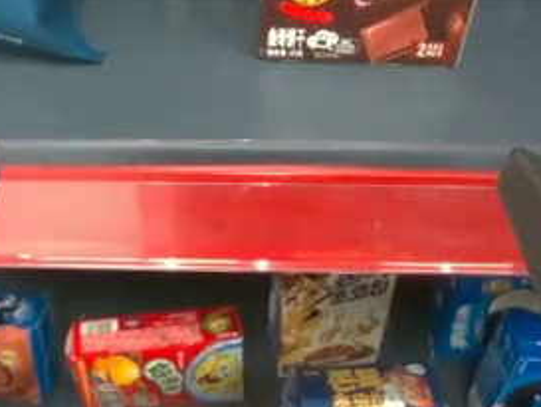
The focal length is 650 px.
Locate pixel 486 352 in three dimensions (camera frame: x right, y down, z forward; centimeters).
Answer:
(18.5, 13.0, 59.2)

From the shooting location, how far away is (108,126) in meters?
0.25

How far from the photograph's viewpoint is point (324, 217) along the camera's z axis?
0.25 m

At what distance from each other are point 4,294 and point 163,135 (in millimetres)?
370

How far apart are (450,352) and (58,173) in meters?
0.49

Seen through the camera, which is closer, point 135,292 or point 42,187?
point 42,187

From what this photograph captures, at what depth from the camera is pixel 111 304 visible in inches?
23.08

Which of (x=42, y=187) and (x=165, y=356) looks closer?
(x=42, y=187)

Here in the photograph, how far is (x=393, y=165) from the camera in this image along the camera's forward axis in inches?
10.07

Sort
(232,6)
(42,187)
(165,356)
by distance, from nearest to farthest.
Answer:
(42,187)
(232,6)
(165,356)

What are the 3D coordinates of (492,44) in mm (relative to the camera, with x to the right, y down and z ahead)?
(103, -75, 321)

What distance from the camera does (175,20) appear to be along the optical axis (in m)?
0.32

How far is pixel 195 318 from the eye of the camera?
55.6 cm

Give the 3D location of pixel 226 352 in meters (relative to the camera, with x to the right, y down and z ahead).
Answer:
(-0.038, 0.126, 0.553)

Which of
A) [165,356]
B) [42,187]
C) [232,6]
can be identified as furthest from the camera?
[165,356]

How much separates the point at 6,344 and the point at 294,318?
24.8 cm

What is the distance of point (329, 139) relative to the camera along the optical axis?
0.834ft

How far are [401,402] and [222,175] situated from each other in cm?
27.5

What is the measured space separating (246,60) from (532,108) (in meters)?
0.12

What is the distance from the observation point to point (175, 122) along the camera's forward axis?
0.26m

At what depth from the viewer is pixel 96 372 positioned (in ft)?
1.78

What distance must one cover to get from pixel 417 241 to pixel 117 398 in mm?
399
